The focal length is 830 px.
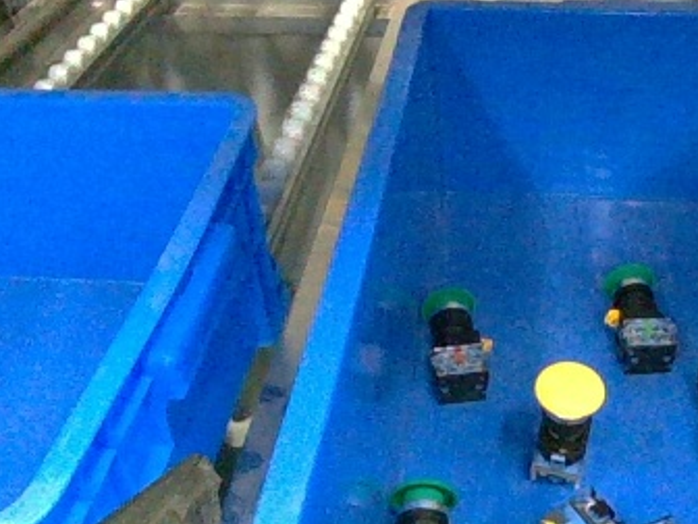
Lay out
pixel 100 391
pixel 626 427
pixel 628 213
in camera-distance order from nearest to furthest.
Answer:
pixel 100 391
pixel 626 427
pixel 628 213

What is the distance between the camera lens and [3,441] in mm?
565

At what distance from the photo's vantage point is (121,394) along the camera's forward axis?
35.6 cm

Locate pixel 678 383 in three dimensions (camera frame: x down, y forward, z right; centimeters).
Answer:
(8.3, 53.8, 22.4)

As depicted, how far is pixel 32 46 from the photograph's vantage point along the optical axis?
970 mm

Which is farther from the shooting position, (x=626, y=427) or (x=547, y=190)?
(x=547, y=190)

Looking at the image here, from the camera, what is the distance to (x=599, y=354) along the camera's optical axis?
22.24 inches

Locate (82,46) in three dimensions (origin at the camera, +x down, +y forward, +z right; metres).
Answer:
(-0.230, 0.954, -0.282)

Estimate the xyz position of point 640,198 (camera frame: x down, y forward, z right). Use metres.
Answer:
(-0.056, 0.704, 0.256)

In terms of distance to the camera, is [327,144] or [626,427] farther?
[327,144]

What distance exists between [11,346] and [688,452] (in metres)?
0.476

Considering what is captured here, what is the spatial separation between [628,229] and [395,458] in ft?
1.054

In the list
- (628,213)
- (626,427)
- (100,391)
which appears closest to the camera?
(100,391)

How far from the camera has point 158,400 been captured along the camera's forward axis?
39.6 cm

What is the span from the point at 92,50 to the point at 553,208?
0.540 meters

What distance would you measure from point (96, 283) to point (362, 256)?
13.00 inches

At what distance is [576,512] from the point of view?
1.424ft

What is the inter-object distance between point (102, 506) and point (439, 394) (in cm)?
25.2

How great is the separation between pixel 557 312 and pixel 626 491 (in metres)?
0.170

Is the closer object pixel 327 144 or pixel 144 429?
pixel 144 429

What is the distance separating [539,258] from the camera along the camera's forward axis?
663 millimetres

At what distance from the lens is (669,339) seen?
0.534 meters

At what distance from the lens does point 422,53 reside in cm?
61.6
